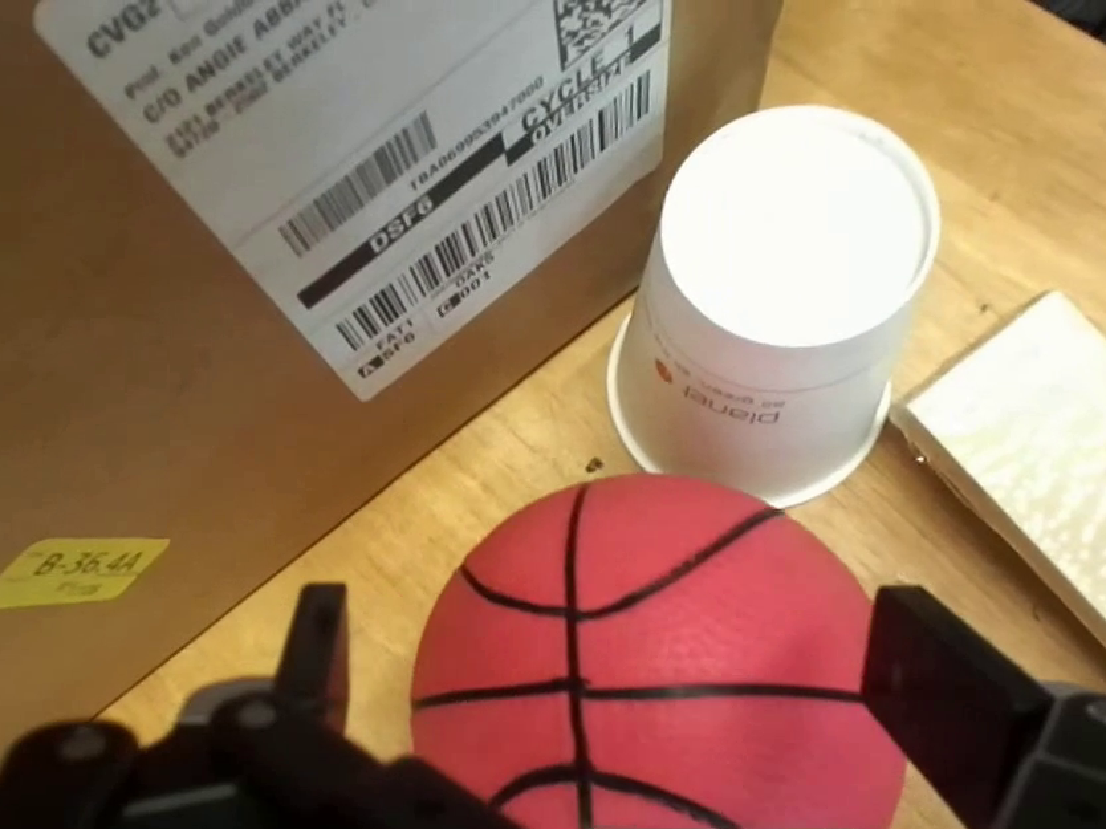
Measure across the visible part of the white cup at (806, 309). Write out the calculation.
Physical span: about 6.2 cm
Edges: (648, 260), (903, 339)
Span in the image = sqrt((903 - 648)^2 + (339 - 260)^2) = 267 px
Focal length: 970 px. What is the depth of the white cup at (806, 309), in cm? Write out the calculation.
Distance = focal length * physical span / span in the image = 970 * 6.2 / 267 = 22.5 cm
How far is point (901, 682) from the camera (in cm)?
15.0
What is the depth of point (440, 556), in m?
0.326
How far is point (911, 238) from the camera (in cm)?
21.4
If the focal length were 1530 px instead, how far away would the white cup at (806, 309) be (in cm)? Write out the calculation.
Distance = focal length * physical span / span in the image = 1530 * 6.2 / 267 = 35.5 cm
